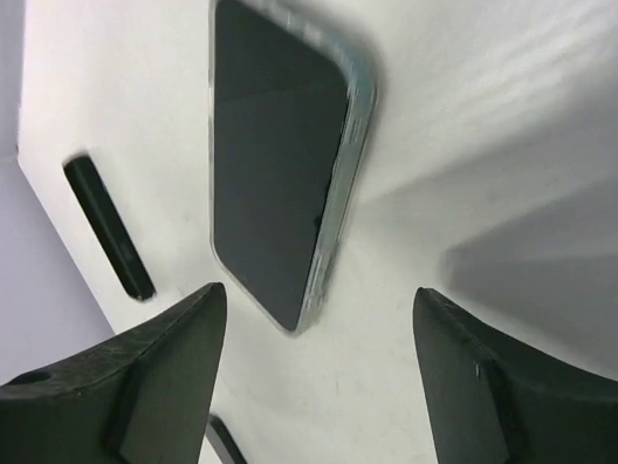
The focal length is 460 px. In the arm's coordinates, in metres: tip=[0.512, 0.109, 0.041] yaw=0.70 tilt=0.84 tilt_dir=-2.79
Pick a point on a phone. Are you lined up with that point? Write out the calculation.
Phone: at (293, 82)
Going straight down, the gripper lands at: (386, 252)
Gap right in the image ≈ -0.039 m
Gap up in the image ≈ 0.055 m
Image right, in the arm's axes = (cos(yaw), sin(yaw)) = (cos(0.70), sin(0.70)) = (0.765, 0.644)
Image up, in the arm's axes = (-sin(yaw), cos(yaw)) = (-0.644, 0.765)
Move = gap right × image right + gap up × image up = -0.039 × (0.765, 0.644) + 0.055 × (-0.644, 0.765) = (-0.065, 0.017) m
New position = tip + move = (0.512, 0.109) + (-0.065, 0.017) = (0.447, 0.126) m
Length of the move = √((-0.065)² + 0.017²) = 0.067 m
Lined up (within 0.02 m)? 0.067 ≥ 0.02, so no
